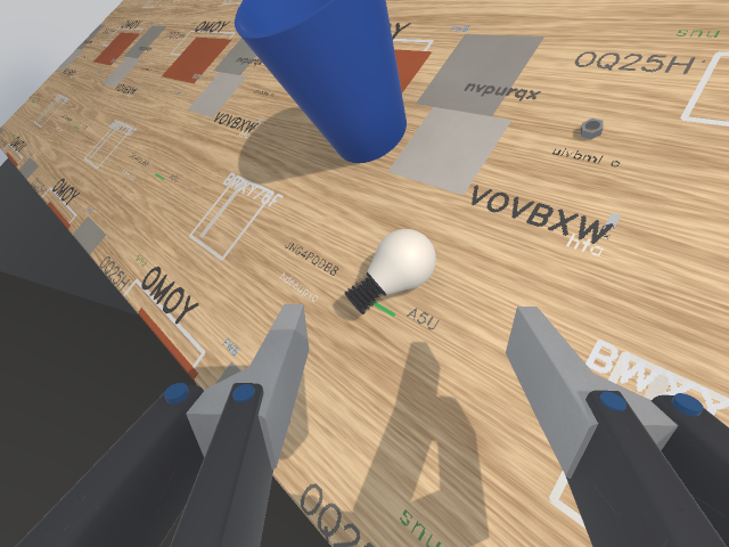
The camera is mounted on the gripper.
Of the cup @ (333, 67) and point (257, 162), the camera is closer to the cup @ (333, 67).
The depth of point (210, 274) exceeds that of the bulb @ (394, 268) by 9.2 centimetres.
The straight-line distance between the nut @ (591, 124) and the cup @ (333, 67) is 14.7 centimetres.
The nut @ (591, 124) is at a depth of 18.7 centimetres.
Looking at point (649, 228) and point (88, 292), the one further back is point (88, 292).
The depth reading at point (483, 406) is 15.2 centimetres.
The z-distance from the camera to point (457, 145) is 22.0 centimetres.
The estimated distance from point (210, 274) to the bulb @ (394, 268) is 16.4 centimetres.
